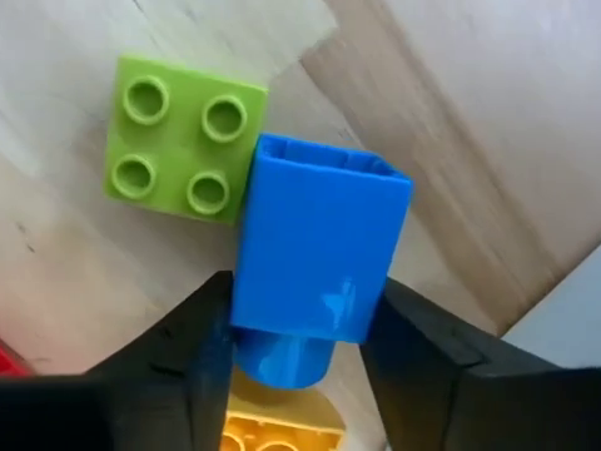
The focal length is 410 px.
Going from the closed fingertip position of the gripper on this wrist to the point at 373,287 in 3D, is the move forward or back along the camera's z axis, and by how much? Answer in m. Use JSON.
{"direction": "back", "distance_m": 0.021}

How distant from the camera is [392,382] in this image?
0.273 ft

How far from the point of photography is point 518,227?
12.7 cm

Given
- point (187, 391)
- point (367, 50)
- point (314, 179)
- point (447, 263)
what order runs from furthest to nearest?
point (447, 263), point (367, 50), point (314, 179), point (187, 391)

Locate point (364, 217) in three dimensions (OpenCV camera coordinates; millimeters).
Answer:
(13, -2, 84)

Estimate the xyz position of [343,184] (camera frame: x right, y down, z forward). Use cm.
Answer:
(0.8, -0.8, 8.2)

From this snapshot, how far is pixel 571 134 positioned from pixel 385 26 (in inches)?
2.41

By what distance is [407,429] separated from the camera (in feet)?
0.255

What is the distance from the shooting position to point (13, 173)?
105 millimetres

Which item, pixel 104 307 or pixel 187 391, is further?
pixel 104 307

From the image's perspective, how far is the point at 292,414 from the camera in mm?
123

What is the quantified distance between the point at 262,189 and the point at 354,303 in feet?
0.104

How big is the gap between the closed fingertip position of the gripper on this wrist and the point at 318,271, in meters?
0.025

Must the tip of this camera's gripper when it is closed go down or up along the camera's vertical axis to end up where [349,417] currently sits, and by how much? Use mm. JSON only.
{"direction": "down", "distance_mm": 48}

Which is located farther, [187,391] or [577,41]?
[577,41]

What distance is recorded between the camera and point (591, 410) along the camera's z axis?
1.61 inches

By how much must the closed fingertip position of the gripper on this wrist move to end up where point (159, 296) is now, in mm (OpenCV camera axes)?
(-43, 4, 11)

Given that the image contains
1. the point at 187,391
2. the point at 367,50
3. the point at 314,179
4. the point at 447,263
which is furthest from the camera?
the point at 447,263

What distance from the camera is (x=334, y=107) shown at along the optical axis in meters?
0.109

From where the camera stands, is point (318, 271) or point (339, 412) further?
point (339, 412)

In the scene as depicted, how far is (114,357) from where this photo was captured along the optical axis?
6.1 cm

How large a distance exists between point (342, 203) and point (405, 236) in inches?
1.84

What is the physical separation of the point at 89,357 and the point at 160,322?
71 millimetres

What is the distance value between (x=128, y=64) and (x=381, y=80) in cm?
6.3

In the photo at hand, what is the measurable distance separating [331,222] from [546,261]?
0.085m

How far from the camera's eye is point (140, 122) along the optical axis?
8.5cm

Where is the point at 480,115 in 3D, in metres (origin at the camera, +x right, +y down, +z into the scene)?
(0.048, -0.030, 0.114)
